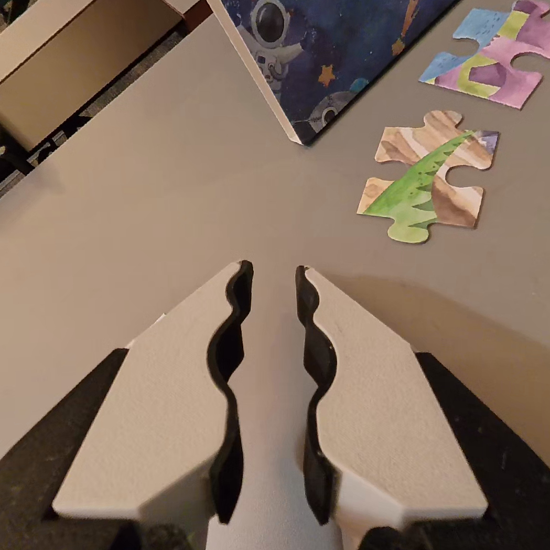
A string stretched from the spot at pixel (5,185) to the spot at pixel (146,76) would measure 119 mm.
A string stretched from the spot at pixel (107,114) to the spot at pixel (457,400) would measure 269 mm.
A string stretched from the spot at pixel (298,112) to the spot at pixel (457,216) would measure 83 mm.
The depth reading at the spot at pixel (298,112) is 196 mm.
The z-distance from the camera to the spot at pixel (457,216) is 167 mm.
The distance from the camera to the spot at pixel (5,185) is 290 mm.
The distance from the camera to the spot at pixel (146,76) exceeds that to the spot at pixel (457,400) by 197 mm.
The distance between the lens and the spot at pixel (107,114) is 275 mm.
